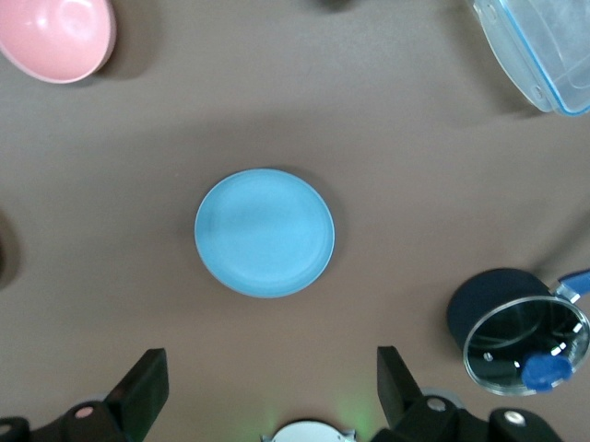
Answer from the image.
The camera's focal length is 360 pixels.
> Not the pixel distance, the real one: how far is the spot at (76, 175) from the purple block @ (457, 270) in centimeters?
purple block not found
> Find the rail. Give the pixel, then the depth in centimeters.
not in view
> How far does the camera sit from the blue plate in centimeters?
approximately 52.9 cm
